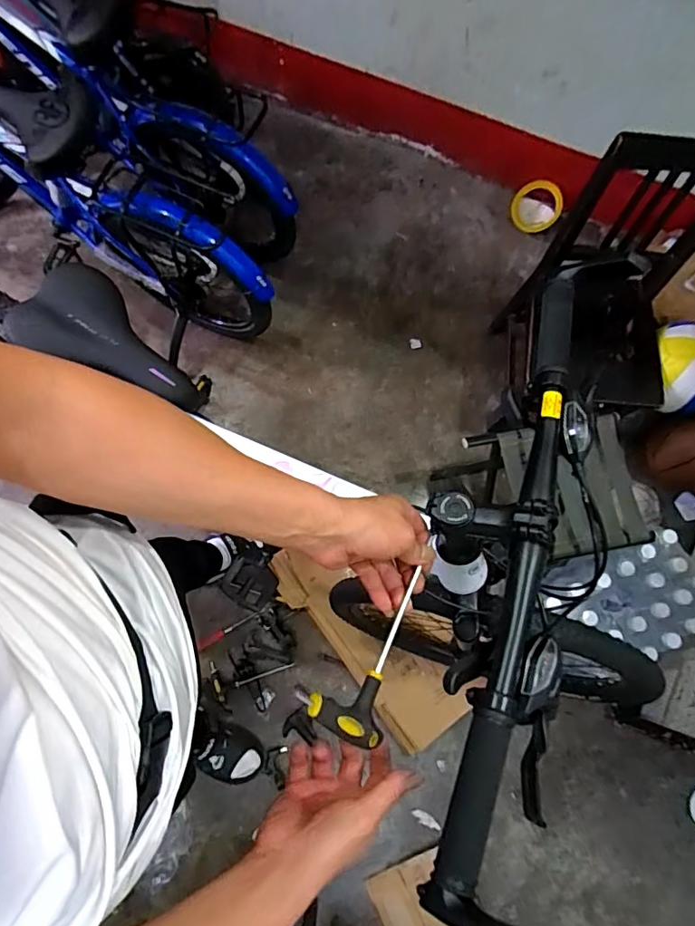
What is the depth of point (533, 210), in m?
1.504
